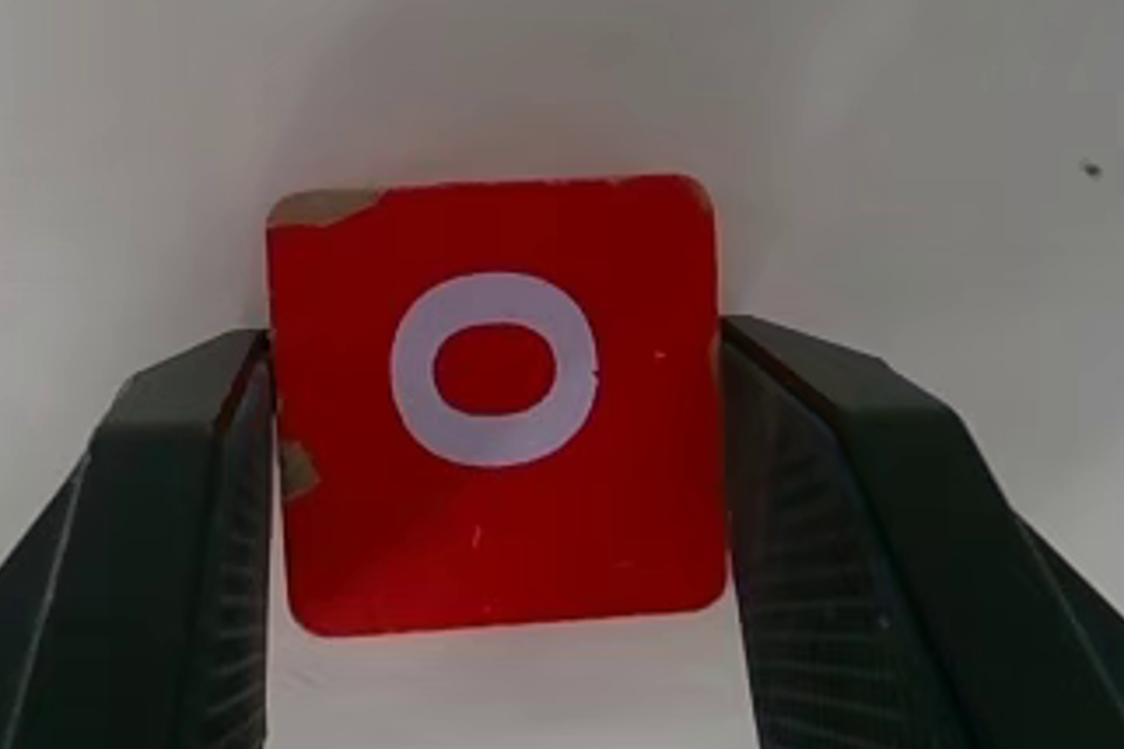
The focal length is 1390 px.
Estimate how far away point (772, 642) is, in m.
0.09
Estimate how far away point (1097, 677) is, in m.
0.06
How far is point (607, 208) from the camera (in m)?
0.10
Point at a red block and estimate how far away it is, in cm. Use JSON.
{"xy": [495, 348], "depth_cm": 9.5}
